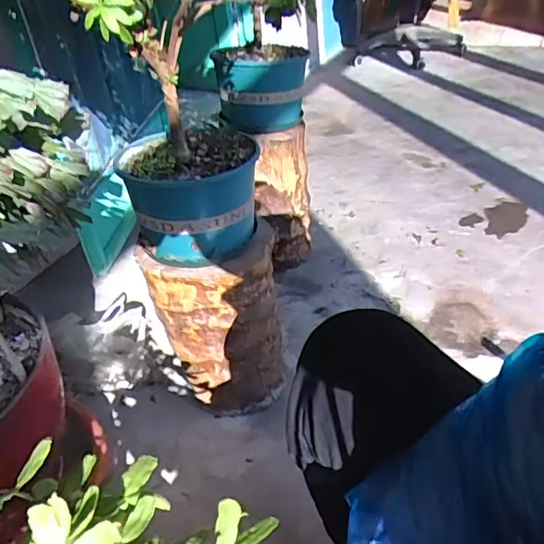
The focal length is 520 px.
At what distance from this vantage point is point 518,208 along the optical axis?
1.43m

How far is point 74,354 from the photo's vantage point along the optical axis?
1.02 meters

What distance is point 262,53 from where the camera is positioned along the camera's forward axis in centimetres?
107.4

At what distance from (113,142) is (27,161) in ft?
2.50

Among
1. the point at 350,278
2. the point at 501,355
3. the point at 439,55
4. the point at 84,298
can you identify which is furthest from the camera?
the point at 439,55

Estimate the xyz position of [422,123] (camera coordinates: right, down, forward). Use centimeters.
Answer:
(54.9, -54.2, 191.6)

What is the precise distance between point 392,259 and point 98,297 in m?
0.70

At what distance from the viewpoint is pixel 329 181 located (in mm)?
1615

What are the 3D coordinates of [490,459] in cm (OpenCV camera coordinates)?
(12.8, 11.1, 30.8)

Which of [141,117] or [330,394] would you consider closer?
[330,394]

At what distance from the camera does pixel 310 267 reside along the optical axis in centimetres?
125.2

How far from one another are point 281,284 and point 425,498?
87.3 centimetres

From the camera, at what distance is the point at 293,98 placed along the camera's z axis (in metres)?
1.11

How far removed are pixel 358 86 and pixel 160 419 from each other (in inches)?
78.29

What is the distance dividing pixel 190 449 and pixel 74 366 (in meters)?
0.30

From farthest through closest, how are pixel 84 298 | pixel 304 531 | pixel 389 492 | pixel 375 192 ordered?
pixel 375 192 → pixel 84 298 → pixel 304 531 → pixel 389 492

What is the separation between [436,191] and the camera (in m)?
1.52

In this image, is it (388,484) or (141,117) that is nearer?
(388,484)

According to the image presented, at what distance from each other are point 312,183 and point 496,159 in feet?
2.01

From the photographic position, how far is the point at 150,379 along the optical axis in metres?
1.00

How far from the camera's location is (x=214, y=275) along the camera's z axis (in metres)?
0.75

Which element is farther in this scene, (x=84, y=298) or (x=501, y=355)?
(x=84, y=298)

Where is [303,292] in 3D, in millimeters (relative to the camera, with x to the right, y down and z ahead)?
(70, 45, 1175)
